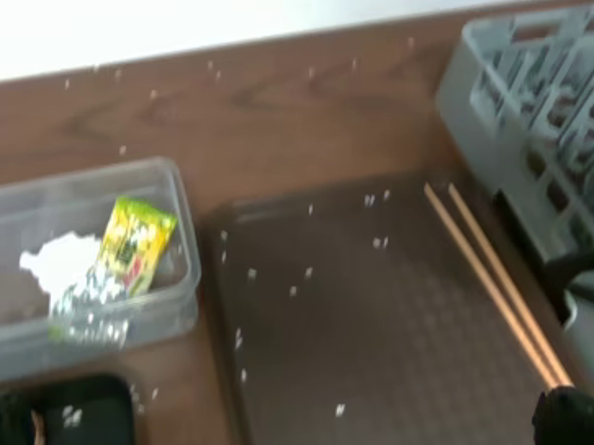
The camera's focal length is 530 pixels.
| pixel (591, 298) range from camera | 26.0 centimeters |
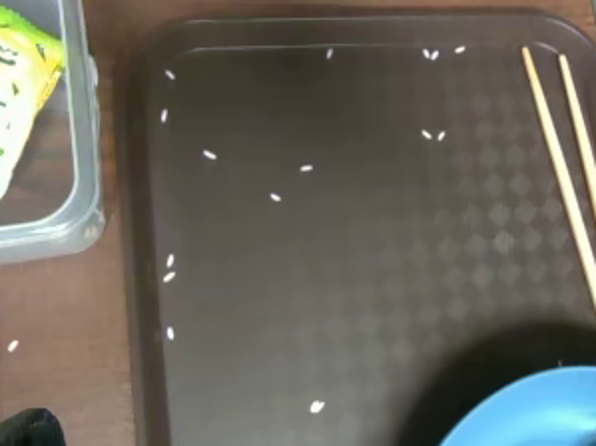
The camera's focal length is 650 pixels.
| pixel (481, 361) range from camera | 35.6 centimeters |
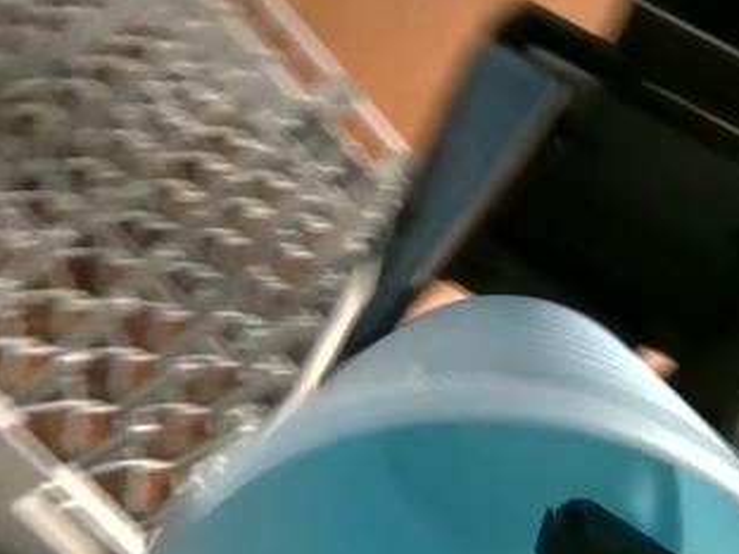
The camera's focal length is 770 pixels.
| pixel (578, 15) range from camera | 80.4 centimeters |
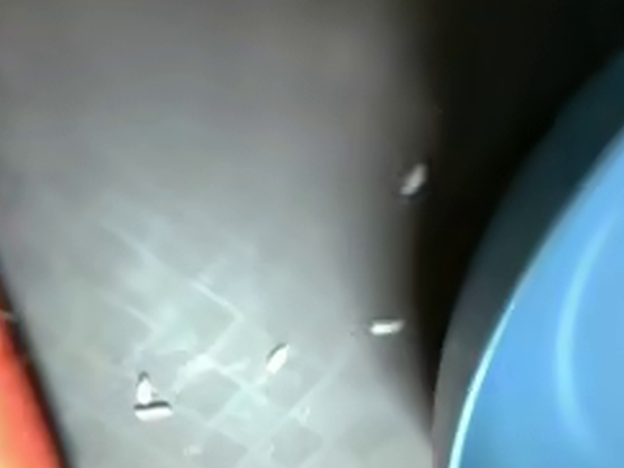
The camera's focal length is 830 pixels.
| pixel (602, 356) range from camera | 18.9 centimeters |
